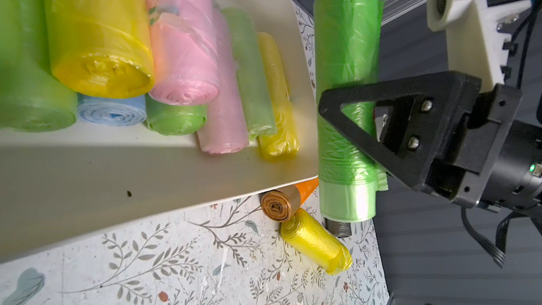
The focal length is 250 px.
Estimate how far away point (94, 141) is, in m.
0.189
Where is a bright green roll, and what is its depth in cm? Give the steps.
Location: (244, 42)
Opposite edges: (236, 8), (263, 135)
Span in pixels = sqrt((263 - 236)**2 + (135 - 8)**2) = 130 px
Real span ~ 14.0 cm
Distance from the camera = focal length * real span / span in pixels = 250 * 14.0 / 130 = 26.9 cm
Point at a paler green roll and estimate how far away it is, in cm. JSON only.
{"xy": [30, 103], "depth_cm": 13.0}
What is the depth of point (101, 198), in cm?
18.5
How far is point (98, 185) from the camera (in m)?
0.185
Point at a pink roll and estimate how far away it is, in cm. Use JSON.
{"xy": [222, 134], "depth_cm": 24.5}
